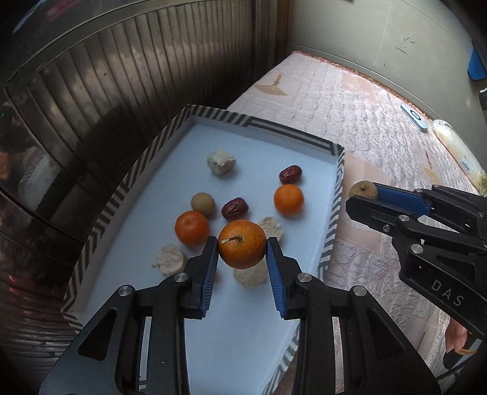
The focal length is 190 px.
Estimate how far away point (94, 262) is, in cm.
15.8
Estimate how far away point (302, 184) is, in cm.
21.5
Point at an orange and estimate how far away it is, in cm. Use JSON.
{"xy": [242, 242], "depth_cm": 10.8}
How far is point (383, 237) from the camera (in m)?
0.182
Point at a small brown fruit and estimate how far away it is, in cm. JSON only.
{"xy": [236, 207], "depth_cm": 18.5}
